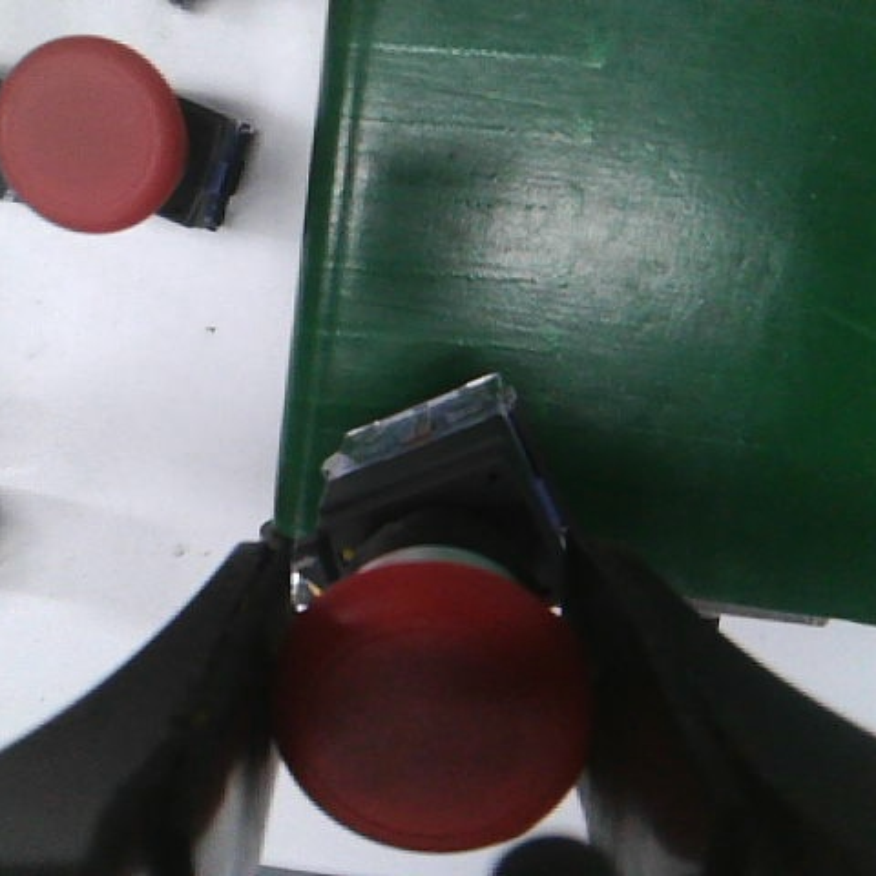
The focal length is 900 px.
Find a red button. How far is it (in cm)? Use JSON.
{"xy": [88, 123], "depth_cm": 18.0}
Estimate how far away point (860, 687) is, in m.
0.29
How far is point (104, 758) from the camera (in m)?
0.07
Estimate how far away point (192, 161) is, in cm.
21.4
